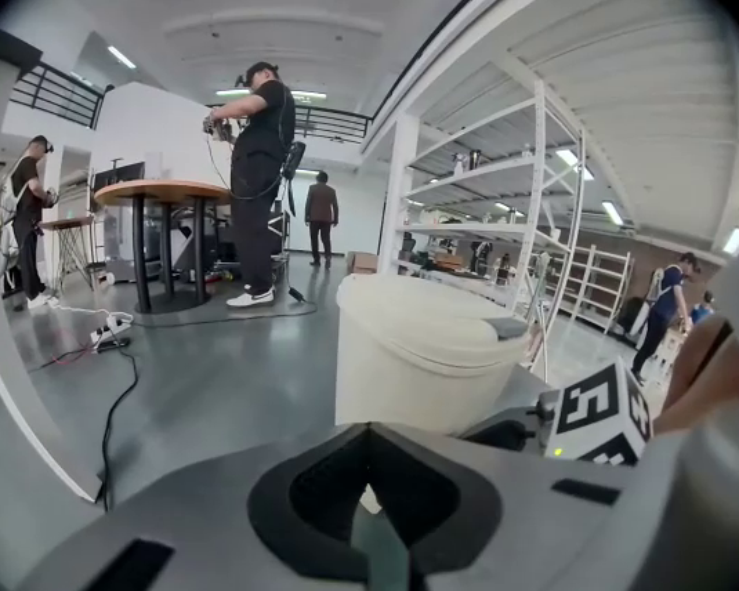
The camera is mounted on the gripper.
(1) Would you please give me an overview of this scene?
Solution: This is a wide, fisheye-like view of a bright indoor workspace with a grey floor, white shelving and a round table with a wooden-coloured top. Several people are standing around the room, and some on the left are wearing headgear and holding devices. A white lidded container stands just beyond the dark gripper in the foreground.
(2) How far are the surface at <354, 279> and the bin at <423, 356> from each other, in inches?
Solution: 7.3 inches.
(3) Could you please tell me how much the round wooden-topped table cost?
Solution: Sorry, the photo can't tell me its price.
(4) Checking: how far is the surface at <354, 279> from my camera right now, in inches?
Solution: 12.9 inches.
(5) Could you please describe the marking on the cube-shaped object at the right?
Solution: It has bold black-and-white square patterns on its faces, like fiducial markers.
